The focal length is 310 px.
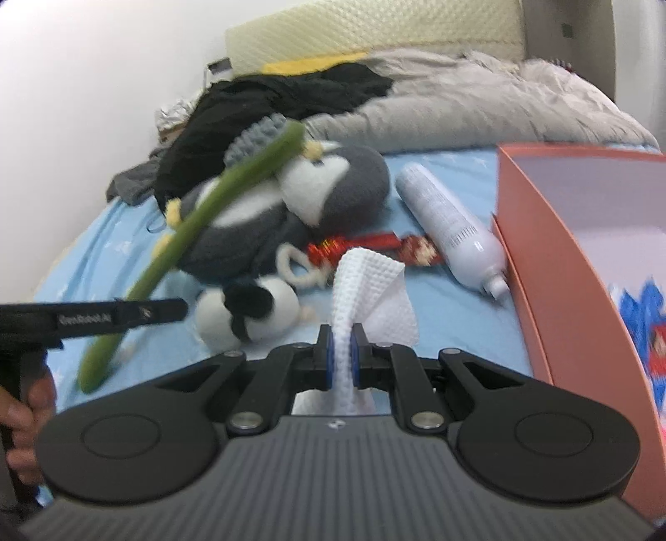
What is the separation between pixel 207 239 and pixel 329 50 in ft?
5.568

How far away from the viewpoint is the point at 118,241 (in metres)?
0.568

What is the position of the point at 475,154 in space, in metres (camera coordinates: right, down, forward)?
(0.254, -0.193, 0.514)

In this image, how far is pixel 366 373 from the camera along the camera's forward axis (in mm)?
96

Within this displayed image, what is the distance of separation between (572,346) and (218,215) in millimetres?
367

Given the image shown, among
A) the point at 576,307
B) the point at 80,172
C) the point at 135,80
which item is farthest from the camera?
the point at 135,80

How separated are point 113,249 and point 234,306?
1.664 feet

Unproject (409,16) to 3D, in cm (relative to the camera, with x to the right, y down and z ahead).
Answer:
(40.2, -137.7, 132.9)

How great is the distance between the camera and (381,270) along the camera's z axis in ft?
0.558

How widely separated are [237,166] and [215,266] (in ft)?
0.400

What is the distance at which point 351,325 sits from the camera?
140 millimetres

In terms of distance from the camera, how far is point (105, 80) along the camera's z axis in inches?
43.63

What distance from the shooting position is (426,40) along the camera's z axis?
55.07 inches

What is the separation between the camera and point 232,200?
35.4 cm

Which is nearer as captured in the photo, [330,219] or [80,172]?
[330,219]

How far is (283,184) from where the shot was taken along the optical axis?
1.198 ft

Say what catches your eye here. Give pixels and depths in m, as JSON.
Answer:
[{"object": "white waffle cloth", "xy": [366, 287], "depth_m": 0.161}, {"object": "orange box", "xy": [554, 233], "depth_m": 0.174}, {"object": "white spray bottle", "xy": [450, 229], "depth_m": 0.306}, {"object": "grey duvet", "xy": [479, 104], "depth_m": 0.493}]

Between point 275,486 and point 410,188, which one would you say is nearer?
point 275,486
